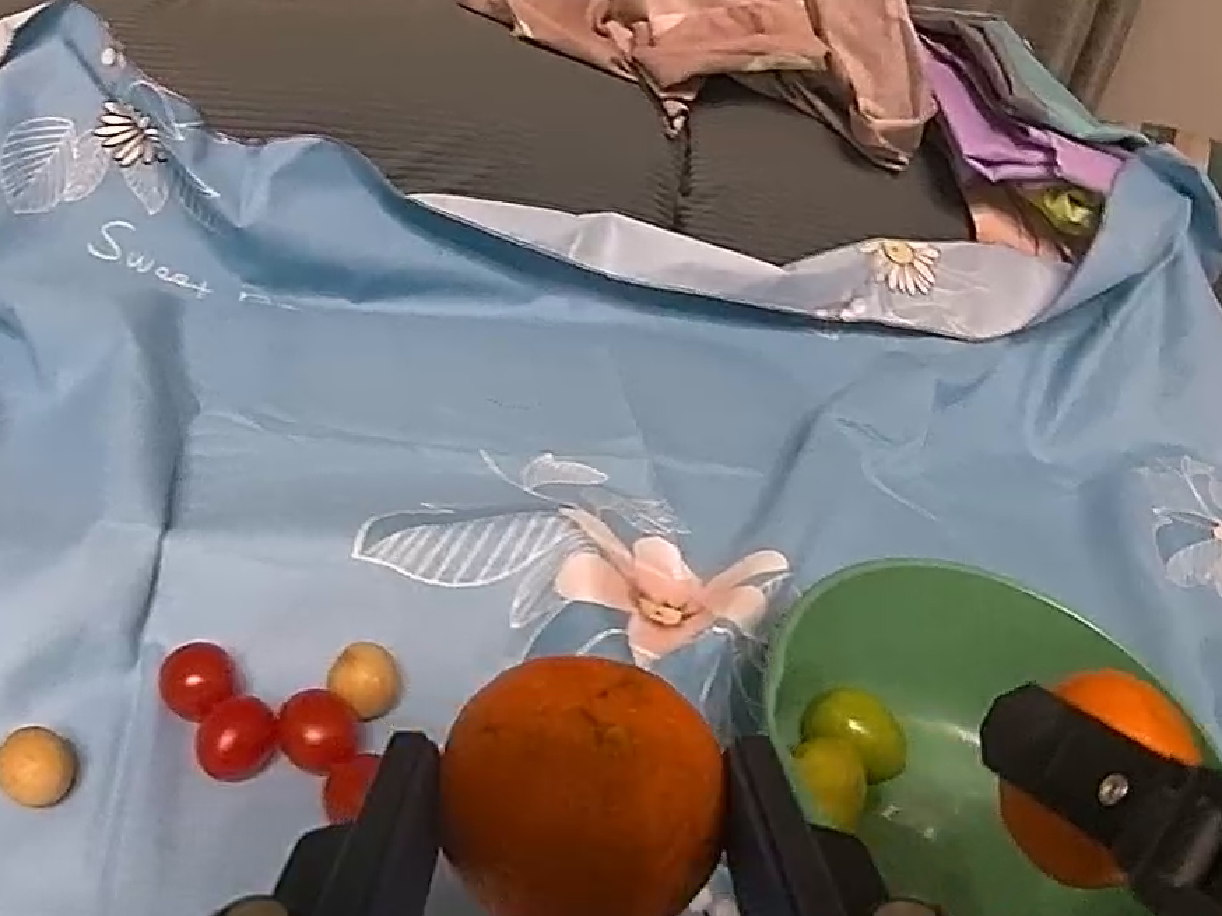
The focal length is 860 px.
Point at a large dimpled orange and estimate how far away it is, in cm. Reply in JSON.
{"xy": [576, 767], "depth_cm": 10.3}
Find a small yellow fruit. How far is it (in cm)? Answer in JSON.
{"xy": [32, 761], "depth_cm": 21.7}
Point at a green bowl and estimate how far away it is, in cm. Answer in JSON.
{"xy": [934, 641], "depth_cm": 32.8}
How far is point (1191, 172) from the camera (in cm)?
57.6
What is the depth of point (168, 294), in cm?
47.1
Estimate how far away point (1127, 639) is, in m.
0.464
